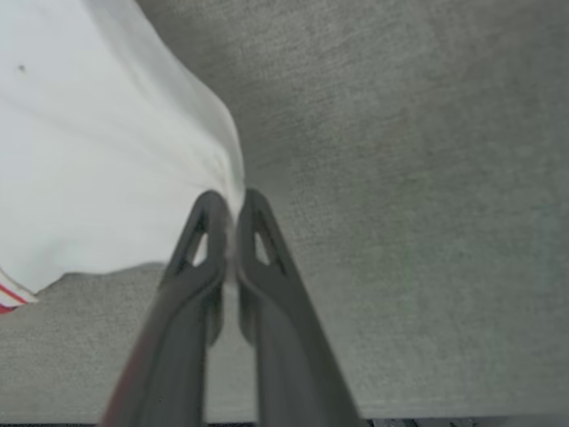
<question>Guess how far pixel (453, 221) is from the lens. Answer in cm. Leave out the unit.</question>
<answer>14</answer>
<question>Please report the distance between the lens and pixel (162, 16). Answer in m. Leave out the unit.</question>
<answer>0.14</answer>
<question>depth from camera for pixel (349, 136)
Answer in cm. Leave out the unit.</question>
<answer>14</answer>
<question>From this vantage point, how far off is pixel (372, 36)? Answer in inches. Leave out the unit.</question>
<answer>5</answer>
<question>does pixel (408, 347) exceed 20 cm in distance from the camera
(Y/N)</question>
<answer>N</answer>
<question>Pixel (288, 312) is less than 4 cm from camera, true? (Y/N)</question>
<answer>N</answer>
